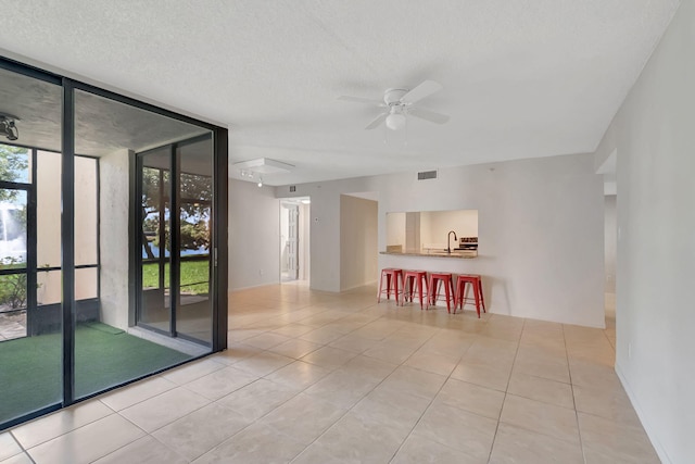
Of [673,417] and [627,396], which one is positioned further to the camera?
[627,396]

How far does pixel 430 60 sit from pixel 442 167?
3.74 meters

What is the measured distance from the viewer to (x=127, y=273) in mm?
4191

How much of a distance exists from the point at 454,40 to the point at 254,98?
5.77 ft

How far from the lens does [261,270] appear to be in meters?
7.86

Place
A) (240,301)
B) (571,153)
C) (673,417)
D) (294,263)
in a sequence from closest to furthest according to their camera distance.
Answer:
1. (673,417)
2. (571,153)
3. (240,301)
4. (294,263)

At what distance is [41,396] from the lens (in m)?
2.60

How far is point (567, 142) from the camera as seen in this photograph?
4.14m

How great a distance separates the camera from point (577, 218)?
4688mm

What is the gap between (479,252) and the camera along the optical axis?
5.42 m

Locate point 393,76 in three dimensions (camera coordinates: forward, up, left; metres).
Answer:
(2.41, 1.20, -0.36)

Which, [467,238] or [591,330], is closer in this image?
[591,330]

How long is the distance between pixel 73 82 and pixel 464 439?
393 cm

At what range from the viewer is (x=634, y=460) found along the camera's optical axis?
1883mm

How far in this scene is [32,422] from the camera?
2256 mm

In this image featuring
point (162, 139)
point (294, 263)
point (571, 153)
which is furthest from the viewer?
point (294, 263)

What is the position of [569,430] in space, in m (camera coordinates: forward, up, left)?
(2.16, -1.38, -1.54)

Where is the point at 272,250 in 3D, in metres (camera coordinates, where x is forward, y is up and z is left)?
(8.15, -0.48, 1.97)

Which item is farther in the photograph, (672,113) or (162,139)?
(162,139)

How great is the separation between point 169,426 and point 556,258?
526 centimetres

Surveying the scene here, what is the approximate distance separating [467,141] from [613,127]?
1.47m

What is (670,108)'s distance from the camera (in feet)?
5.87

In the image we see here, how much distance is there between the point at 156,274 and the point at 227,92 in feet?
8.74
